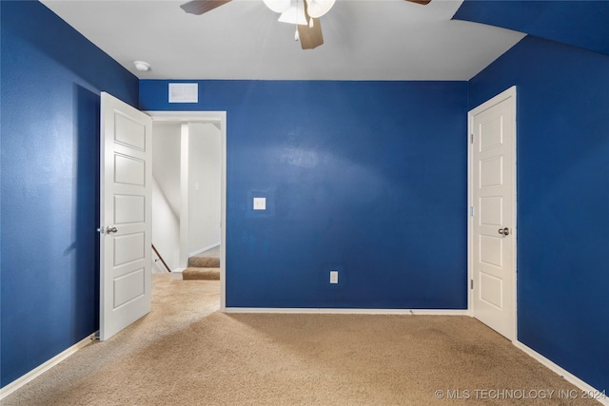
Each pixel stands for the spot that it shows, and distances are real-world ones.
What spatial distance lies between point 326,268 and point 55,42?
291 centimetres

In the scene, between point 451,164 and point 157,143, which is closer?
point 451,164

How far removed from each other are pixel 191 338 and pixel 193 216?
2796 millimetres

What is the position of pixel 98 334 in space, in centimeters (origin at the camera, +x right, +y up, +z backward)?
(-175, -112, -244)

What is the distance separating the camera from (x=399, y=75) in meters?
2.96

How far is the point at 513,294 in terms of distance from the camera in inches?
92.8

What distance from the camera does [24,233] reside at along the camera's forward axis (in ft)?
5.92

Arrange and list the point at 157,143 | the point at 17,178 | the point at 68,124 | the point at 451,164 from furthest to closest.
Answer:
the point at 157,143 → the point at 451,164 → the point at 68,124 → the point at 17,178

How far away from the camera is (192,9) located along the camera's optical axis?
1.57m

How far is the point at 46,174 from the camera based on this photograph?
196 centimetres

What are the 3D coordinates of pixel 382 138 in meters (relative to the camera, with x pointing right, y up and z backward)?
(0.83, 0.69, -3.07)

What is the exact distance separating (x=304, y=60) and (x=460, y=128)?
1.79 meters

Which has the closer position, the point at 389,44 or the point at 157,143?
the point at 389,44

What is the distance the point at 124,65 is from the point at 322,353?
3.18m

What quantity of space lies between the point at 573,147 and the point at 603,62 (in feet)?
1.65

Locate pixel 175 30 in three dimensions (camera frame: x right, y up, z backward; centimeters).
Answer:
(-99, 132, -220)

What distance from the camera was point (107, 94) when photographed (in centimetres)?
236

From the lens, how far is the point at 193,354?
217cm

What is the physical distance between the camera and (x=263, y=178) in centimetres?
308

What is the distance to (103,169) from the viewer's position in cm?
235

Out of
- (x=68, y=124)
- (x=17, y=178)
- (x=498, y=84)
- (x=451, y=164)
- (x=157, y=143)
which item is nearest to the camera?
(x=17, y=178)

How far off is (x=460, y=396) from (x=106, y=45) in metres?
3.68

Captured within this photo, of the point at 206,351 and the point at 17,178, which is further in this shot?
the point at 206,351
